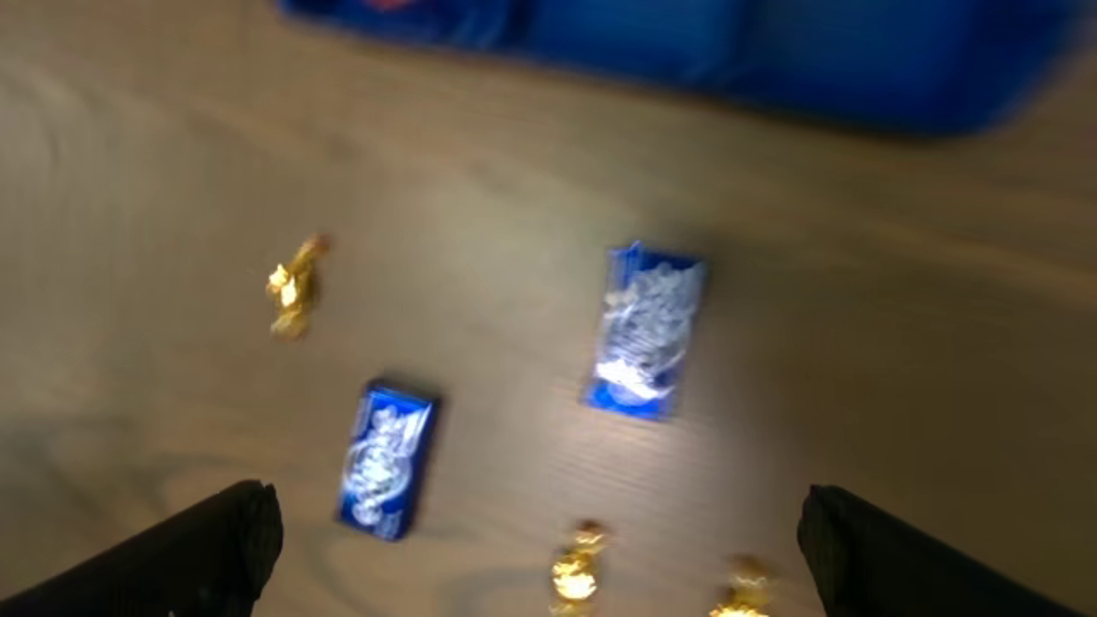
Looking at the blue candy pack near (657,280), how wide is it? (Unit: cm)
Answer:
about 3.9 centimeters
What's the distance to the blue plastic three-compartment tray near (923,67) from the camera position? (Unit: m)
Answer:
about 0.241 meters
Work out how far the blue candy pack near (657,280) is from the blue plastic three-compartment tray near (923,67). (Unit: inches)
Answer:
about 5.8 inches
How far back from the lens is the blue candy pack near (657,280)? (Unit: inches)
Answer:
about 9.9 inches
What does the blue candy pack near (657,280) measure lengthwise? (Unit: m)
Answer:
about 0.074 meters
